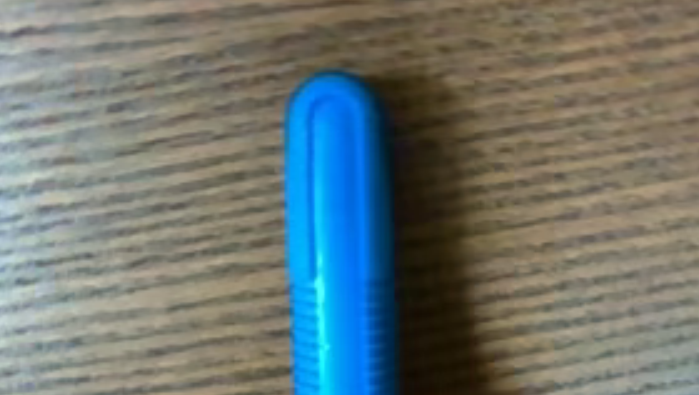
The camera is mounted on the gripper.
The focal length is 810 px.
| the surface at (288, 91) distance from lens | 9 centimetres |
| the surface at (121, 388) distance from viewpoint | 9 centimetres |
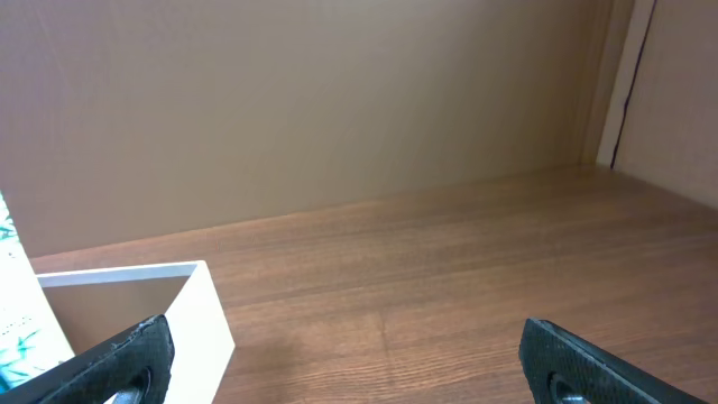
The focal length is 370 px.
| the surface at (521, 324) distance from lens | 34 centimetres |
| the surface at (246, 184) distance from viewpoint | 60 centimetres |
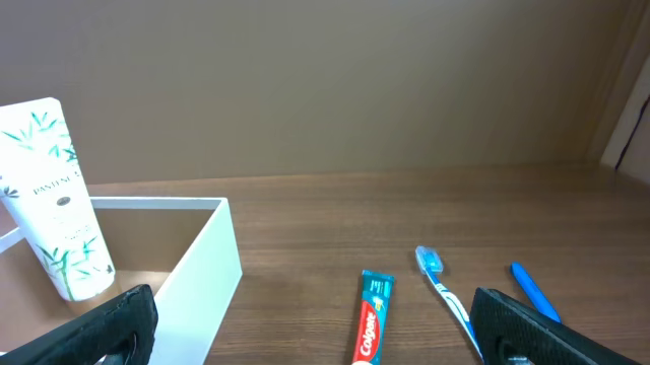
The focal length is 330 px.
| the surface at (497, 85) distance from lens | 57 centimetres |
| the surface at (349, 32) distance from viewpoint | 52 centimetres |
